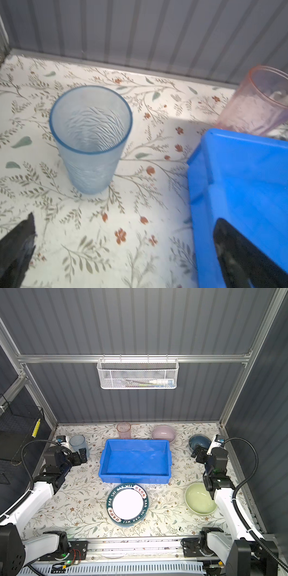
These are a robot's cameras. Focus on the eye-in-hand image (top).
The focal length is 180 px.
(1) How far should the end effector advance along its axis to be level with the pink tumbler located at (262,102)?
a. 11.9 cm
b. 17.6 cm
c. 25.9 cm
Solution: b. 17.6 cm
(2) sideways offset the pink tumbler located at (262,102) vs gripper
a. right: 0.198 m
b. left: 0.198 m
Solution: a. right: 0.198 m
